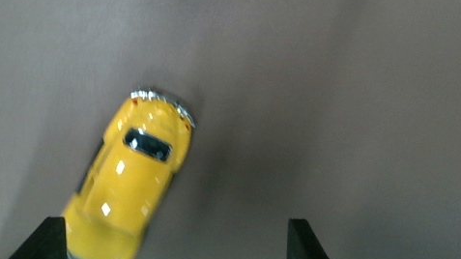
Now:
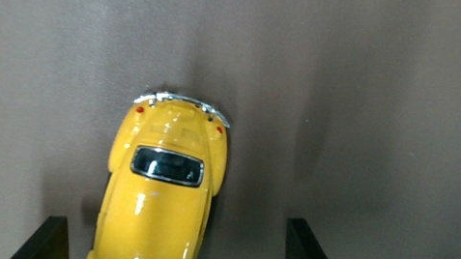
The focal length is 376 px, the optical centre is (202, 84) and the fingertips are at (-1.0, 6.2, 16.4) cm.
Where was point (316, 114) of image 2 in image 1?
[259, 125]
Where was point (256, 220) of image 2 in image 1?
[200, 197]
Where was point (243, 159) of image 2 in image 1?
[200, 150]
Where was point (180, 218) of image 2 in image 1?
[148, 184]
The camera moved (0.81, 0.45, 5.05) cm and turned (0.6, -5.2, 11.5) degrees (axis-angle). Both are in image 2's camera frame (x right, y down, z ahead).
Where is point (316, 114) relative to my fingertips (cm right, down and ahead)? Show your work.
In image 1: (259, 125)
Lens distortion: small
Corrected for the turn = (259, 125) rotated by (-0.6, 5.2, -11.5) degrees = (302, 114)
Disparity in x = 302 - 316 = -14 px
Pixels from centre = 302 - 202 = 100 px
Depth = (focal length * move right - pixels from centre * move ahead) / disparity = (376 * 0.81 - 100 * 5.05) / (-14) = (304.56 - 505) / (-14) = -200.44 / (-14) = 14.3 cm
Right of the camera = (x - centre x) * depth / focal length = (316 - 202) * 14.3 / 376 = 4.3 cm
Down from the camera = (y - centre y) * depth / focal length = (114 - 84) * 14.3 / 376 = 1.1 cm
From the fingertips = (right, down, depth) - fingertips = (4.3, 1.1, 14.3) - (-1.0, 6.2, 16.4) = (5.3, -5.1, -2.1) cm
Would closing now pinch that exact spot? no
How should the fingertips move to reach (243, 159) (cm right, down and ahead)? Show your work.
In image 1: (200, 150)
Lens distortion: small
Corrected for the turn = (200, 150) rotated by (-0.6, 5.2, -11.5) degrees = (248, 150)
Disparity in y = 150 - 159 = -9 px, too small to triangulate
Estimated depth: about 15.4 cm
Right of the camera = (x - centre x) * depth / focal length = (243 - 202) * 15.4 / 376 = 1.7 cm
Down from the camera = (y - centre y) * depth / focal length = (159 - 84) * 15.4 / 376 = 3.1 cm
From the fingertips = (right, down, depth) - fingertips = (1.7, 3.1, 15.4) - (-1.0, 6.2, 16.4) = (2.7, -3.1, -1.0) cm
Would closing now pinch that exact spot? no
